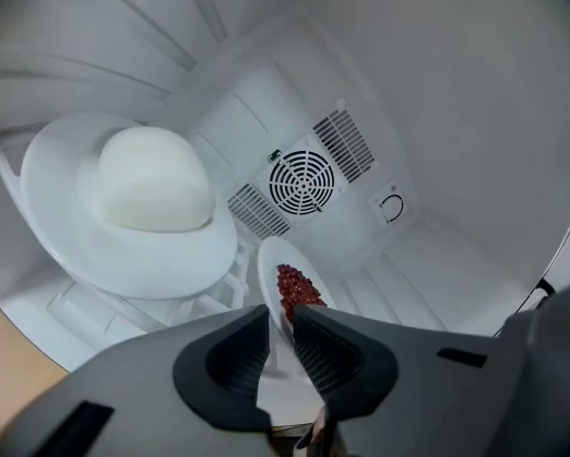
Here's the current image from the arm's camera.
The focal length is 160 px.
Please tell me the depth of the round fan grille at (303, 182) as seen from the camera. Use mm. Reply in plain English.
The round fan grille at (303, 182) lies at roughly 187 millimeters from the camera.
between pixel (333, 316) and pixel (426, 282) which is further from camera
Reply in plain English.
Between pixel (333, 316) and pixel (426, 282), the greater distance from the camera belongs to pixel (426, 282).
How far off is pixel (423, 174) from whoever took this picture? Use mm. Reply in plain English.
By my estimate, pixel (423, 174) is 169 millimeters from the camera.
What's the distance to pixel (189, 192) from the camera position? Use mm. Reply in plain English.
The depth of pixel (189, 192) is 87 millimeters.
